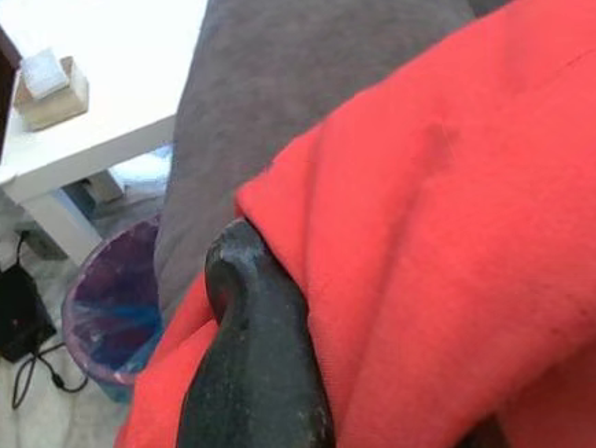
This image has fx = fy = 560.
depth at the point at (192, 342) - 9.2 cm.
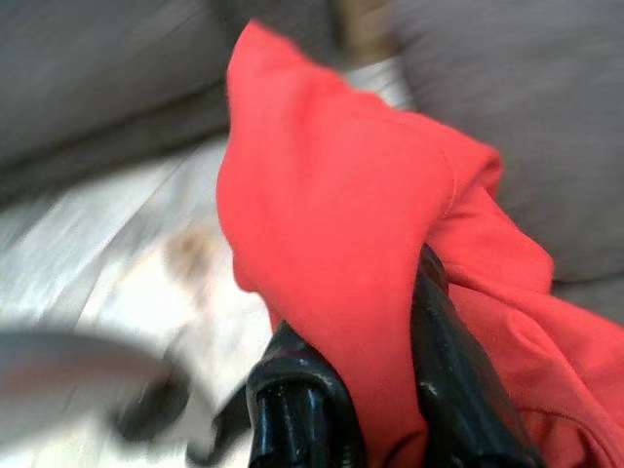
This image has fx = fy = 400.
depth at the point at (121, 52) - 84.2 cm.
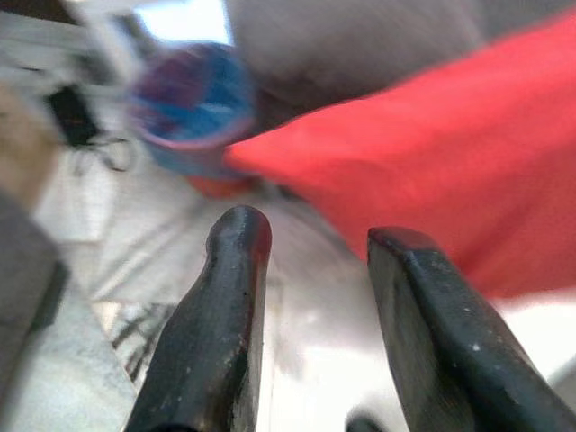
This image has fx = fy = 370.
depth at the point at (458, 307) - 6.1 cm.
